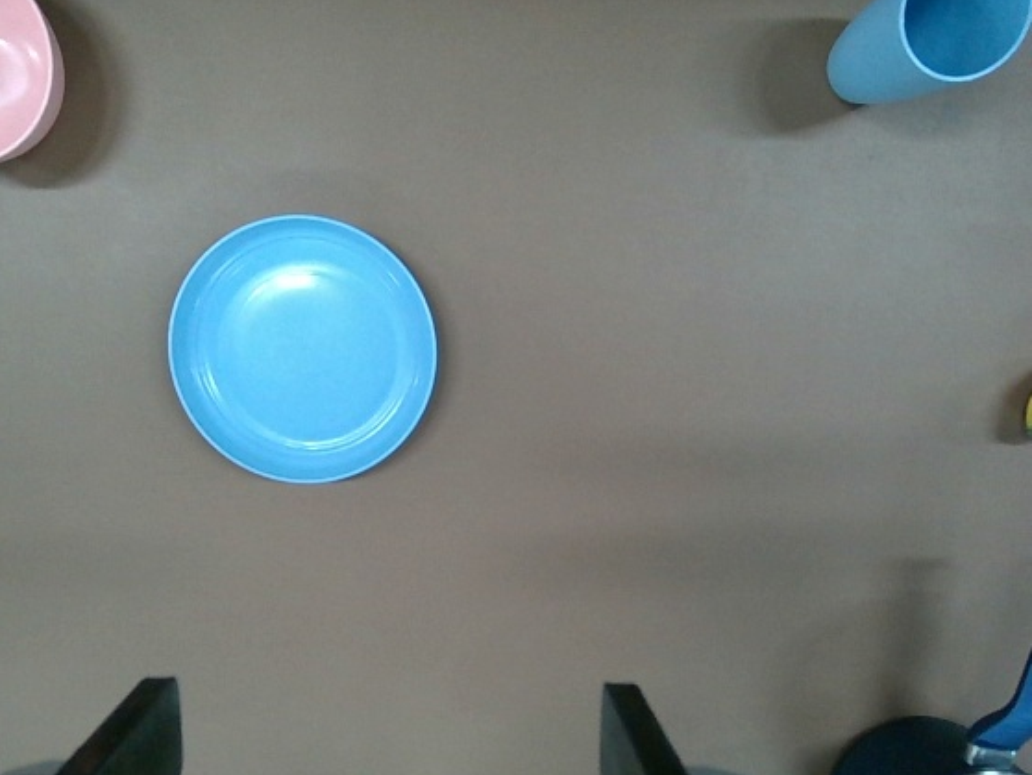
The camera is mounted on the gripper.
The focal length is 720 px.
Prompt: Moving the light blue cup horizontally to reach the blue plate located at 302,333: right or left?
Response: left

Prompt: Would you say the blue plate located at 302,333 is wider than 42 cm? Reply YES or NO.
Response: NO

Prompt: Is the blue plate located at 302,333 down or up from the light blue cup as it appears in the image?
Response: down

